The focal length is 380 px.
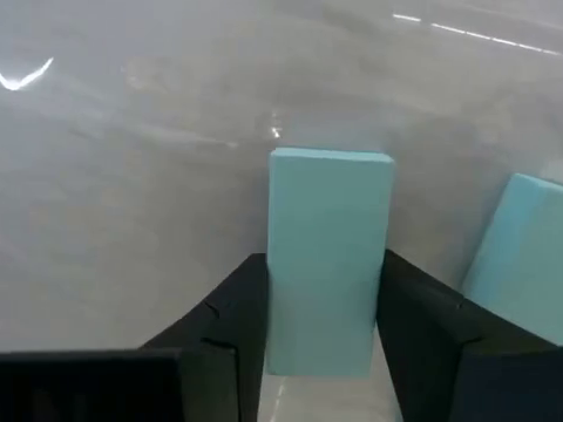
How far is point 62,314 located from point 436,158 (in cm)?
12.5

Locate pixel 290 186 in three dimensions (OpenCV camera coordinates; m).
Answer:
(0.002, -0.006, 0.091)

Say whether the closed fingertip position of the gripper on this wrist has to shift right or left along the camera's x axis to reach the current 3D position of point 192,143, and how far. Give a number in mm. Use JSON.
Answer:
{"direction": "left", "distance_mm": 38}

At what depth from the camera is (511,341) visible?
0.060 m

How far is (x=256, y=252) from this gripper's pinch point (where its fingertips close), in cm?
2.2

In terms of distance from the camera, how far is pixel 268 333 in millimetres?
96

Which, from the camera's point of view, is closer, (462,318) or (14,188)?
(462,318)

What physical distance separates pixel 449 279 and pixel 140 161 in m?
0.093

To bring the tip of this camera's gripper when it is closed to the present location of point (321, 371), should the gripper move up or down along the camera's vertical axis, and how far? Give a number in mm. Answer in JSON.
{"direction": "down", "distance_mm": 25}

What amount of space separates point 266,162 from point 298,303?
3.8 cm

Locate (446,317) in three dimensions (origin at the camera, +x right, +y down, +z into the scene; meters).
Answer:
(0.030, 0.019, 0.068)

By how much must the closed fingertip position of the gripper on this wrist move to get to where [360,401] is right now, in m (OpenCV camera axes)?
(0.012, 0.045, 0.014)

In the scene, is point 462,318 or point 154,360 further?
point 462,318

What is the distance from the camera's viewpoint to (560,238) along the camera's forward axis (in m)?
0.087

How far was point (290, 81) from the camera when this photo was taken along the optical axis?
95 millimetres

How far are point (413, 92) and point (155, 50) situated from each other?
0.066m

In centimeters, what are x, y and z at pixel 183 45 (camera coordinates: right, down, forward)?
(-2.5, -4.2, 9.6)

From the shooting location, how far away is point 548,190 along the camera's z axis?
86 millimetres

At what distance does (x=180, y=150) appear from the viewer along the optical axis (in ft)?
0.343

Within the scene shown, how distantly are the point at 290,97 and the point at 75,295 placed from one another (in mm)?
92

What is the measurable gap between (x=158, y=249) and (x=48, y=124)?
0.151ft

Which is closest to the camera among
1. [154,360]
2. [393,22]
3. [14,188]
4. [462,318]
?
[154,360]

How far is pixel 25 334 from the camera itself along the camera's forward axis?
0.431 feet

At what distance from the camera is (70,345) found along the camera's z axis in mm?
130

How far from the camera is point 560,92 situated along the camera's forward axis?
88mm

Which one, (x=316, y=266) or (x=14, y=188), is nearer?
(x=316, y=266)

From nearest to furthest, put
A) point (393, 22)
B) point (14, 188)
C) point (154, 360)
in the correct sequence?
point (154, 360), point (393, 22), point (14, 188)
